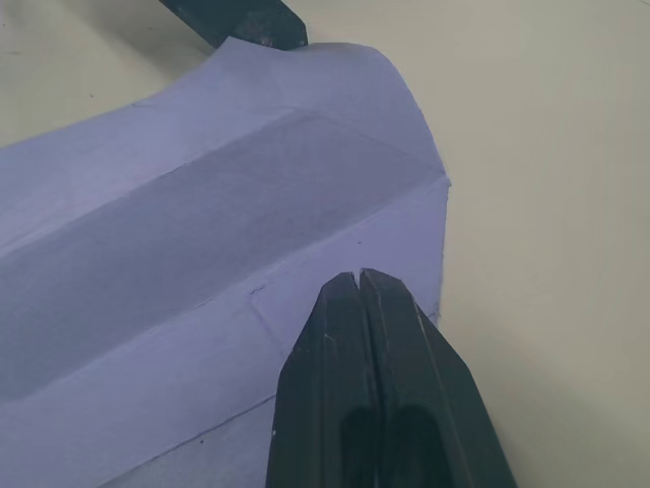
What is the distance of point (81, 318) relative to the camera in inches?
3.93

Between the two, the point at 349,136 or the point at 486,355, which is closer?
the point at 486,355

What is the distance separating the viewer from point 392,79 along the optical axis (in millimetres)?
144

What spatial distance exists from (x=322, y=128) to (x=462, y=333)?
7.8 cm

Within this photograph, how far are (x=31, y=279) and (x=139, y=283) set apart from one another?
31mm

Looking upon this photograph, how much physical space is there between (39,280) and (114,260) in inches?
0.81

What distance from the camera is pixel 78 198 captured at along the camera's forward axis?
0.390 feet

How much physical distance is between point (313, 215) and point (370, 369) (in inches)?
2.36

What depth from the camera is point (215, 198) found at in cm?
11.9

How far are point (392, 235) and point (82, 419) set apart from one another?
88 mm

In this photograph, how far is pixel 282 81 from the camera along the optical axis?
14.3cm

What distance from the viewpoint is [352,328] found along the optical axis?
0.229 ft

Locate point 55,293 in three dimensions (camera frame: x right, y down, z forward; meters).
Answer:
(-0.072, 0.014, 0.105)

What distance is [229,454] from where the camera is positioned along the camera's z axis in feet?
0.274

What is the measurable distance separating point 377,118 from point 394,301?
81mm

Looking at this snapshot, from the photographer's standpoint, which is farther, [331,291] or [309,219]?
[309,219]

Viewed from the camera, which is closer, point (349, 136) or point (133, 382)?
point (133, 382)

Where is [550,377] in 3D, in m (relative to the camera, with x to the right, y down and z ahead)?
(0.051, 0.031, 0.090)

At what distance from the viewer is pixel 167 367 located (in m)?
0.093

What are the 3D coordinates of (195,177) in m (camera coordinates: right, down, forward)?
(-0.041, -0.020, 0.124)

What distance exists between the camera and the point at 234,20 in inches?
5.65
